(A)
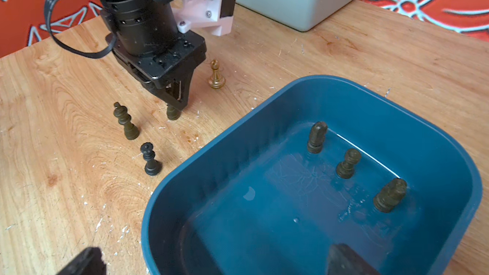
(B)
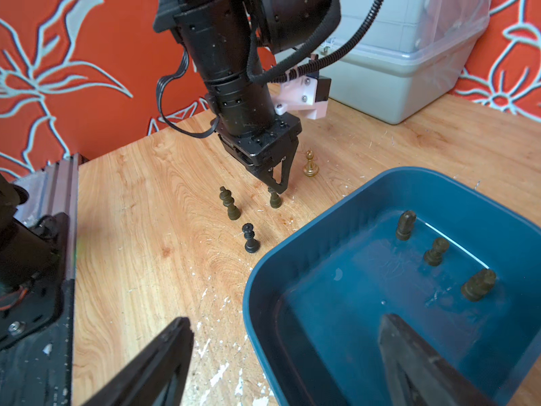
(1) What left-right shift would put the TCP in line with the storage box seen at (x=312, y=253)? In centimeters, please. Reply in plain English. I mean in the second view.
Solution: Something like 2.8 centimeters to the right.
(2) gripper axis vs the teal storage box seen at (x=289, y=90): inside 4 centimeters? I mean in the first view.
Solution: no
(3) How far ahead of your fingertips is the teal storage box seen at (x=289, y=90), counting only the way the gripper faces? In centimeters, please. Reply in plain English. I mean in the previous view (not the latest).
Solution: 19.0 centimeters more.
